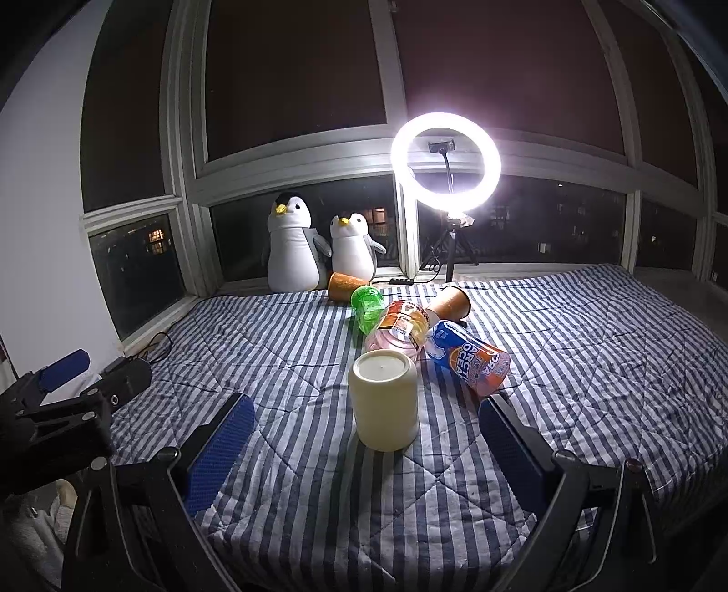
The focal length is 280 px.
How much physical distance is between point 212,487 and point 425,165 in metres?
0.79

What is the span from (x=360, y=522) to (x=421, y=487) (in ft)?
0.23

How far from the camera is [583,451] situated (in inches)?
8.82

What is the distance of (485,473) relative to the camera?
240 millimetres

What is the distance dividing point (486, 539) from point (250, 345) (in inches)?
20.62

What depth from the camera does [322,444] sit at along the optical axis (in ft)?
1.00

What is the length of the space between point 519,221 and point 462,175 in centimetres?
26.7

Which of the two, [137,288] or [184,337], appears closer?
[184,337]

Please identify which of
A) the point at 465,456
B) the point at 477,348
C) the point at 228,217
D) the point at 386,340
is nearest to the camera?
the point at 465,456

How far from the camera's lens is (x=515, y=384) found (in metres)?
0.36

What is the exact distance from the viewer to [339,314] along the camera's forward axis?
2.072 ft

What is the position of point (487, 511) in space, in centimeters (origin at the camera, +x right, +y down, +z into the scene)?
(11.7, 18.7, 20.2)

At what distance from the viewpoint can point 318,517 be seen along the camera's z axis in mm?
218

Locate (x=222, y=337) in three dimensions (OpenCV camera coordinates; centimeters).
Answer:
(-32.8, 4.9, 58.1)

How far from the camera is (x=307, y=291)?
774 mm

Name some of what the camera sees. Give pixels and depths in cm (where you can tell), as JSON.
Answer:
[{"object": "green bottle", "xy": [367, 308], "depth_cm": 50.9}, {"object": "pink jar", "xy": [398, 335], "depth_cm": 38.3}, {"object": "lit ring light", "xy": [446, 164]}, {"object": "cream cup", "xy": [386, 401], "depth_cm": 26.2}]

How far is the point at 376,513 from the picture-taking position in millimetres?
219

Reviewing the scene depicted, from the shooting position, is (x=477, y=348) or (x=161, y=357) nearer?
(x=477, y=348)
